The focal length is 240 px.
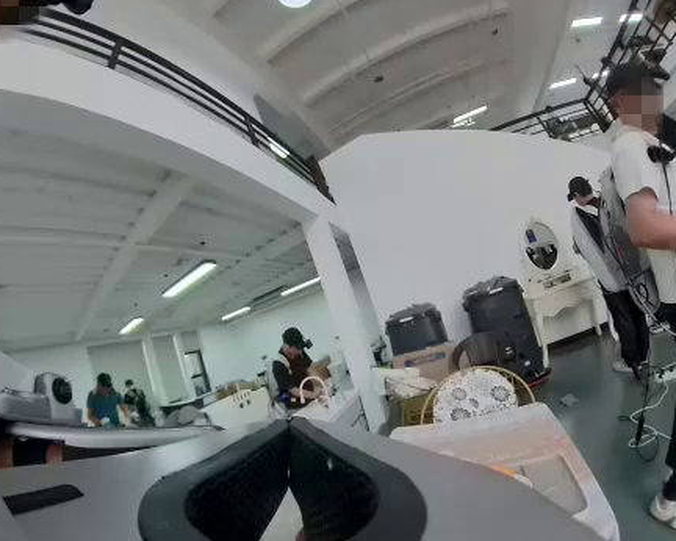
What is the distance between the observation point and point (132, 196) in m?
1.46

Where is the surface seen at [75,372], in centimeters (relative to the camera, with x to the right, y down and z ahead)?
(-501.6, 185.4, 255.7)

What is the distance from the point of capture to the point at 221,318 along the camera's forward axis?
484.7cm

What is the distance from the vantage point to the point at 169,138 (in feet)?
3.33

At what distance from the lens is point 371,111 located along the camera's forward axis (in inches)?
226.22

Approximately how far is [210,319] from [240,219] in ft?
10.69

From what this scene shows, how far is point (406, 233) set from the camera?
319.1cm

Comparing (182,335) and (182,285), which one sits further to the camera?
(182,335)

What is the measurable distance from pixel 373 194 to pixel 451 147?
124.8cm

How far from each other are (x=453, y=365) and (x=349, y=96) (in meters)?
5.94

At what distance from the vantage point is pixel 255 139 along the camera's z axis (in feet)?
7.61

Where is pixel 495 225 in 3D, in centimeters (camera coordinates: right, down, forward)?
(195.4, -58.5, 281.0)

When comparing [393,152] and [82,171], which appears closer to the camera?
[82,171]

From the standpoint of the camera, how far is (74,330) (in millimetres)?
2782

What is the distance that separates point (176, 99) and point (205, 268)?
1827mm

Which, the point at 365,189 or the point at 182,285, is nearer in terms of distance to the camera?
the point at 182,285

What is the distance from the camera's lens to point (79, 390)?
2.46 metres
